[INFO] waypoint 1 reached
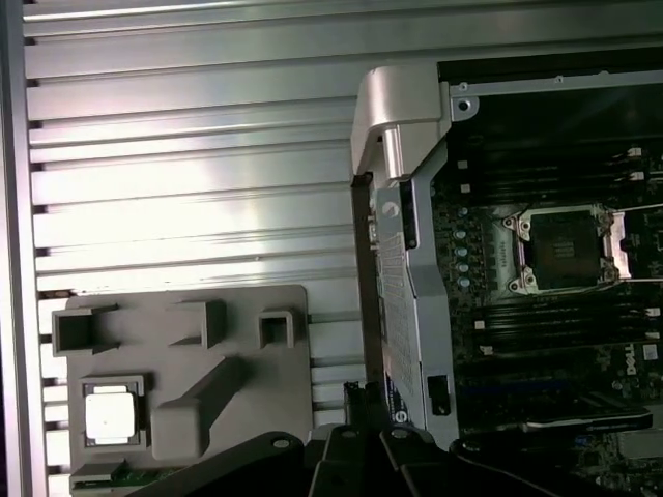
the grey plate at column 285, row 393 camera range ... 364 millimeters
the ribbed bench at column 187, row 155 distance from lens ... 375 millimeters
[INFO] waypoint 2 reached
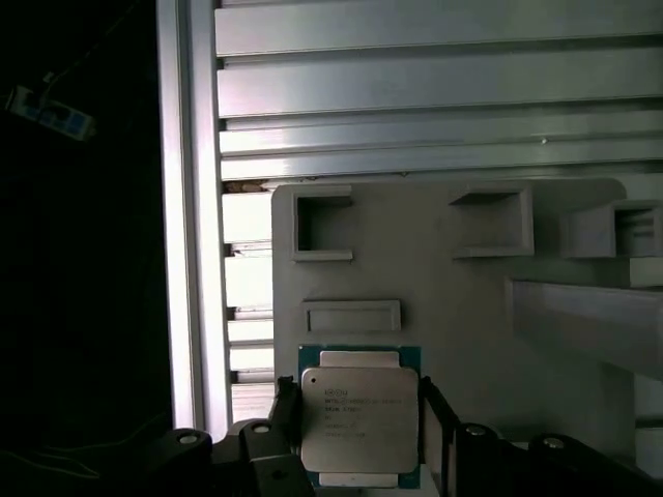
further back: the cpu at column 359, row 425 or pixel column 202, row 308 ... pixel column 202, row 308
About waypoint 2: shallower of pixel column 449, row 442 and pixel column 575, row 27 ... pixel column 449, row 442
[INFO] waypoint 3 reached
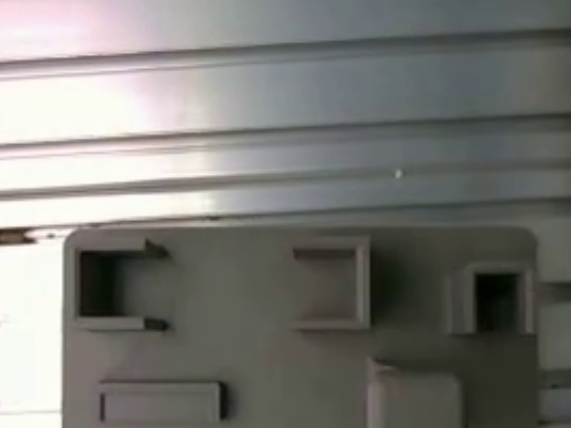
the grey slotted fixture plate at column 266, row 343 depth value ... 382 millimeters
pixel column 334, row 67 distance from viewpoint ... 404 millimeters
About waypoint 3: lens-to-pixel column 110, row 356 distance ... 386 millimeters
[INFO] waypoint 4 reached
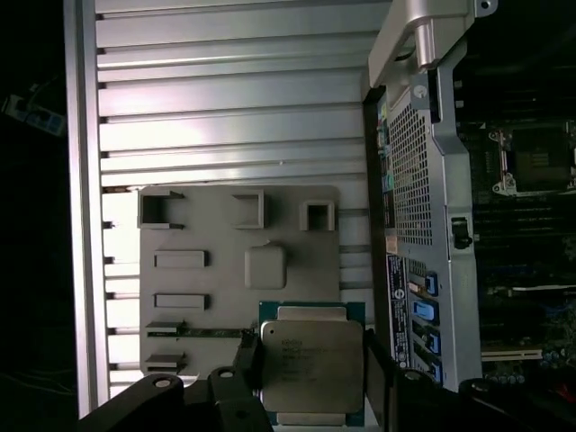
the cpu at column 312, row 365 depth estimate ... 148 millimeters
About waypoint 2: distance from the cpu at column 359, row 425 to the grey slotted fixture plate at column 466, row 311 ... 126 millimeters
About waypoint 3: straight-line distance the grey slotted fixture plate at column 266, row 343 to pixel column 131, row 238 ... 77 millimeters
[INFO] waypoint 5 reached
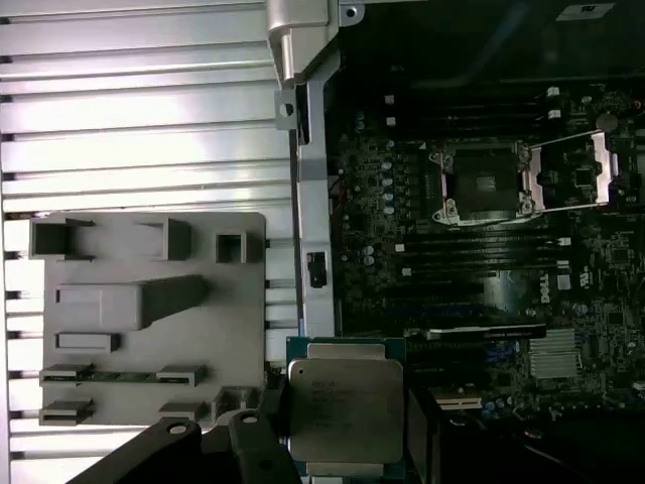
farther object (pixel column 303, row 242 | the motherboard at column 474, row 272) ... the motherboard at column 474, row 272
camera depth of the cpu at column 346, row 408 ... 147 millimeters
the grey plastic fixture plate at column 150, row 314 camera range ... 262 millimeters
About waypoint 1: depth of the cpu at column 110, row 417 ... 347 millimeters
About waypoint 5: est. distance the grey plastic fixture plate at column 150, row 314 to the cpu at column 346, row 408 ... 168 millimeters
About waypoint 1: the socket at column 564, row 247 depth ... 352 millimeters
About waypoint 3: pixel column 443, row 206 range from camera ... 392 millimeters
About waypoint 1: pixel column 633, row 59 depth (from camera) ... 209 millimeters
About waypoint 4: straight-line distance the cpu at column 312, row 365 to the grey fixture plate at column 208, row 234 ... 262 millimeters
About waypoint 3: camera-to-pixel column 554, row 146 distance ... 393 millimeters
